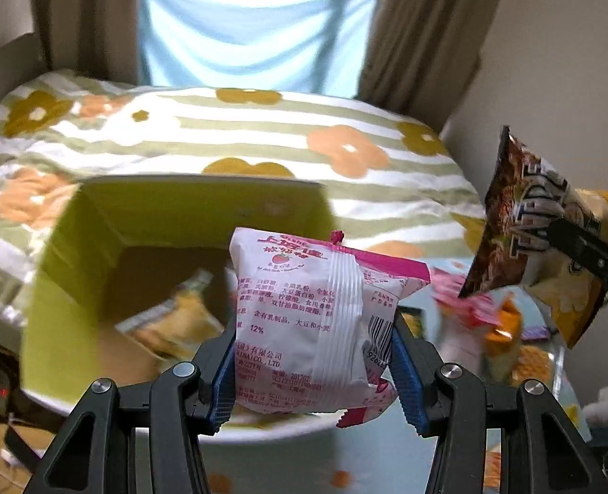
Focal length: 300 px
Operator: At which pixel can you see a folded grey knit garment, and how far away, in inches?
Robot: no folded grey knit garment visible
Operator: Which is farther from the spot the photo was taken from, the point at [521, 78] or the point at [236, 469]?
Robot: point at [521, 78]
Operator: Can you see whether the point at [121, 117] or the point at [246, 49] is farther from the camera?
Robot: point at [246, 49]
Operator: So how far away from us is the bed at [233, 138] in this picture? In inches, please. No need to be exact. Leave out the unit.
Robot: 35
